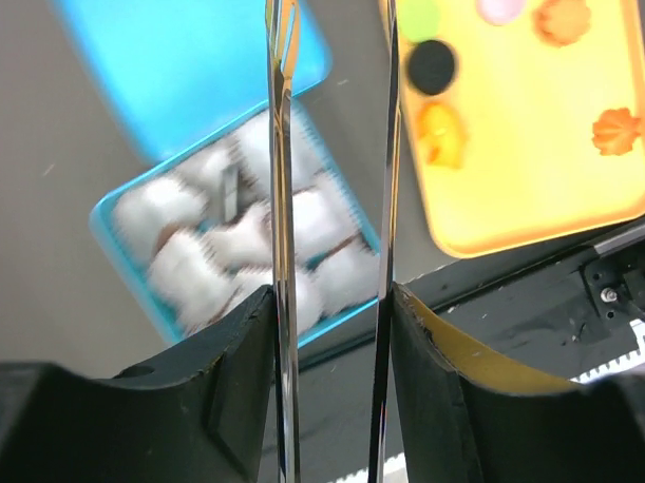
distance from the spot at pixel column 57, row 111 to the blue tin at pixel column 100, row 223 is roughly 12.7 cm
The photo places the blue tin at pixel column 100, row 223 at a depth of 32.6 cm.
From the lens, the spot at pixel column 480, row 284 is about 40.7 cm away.
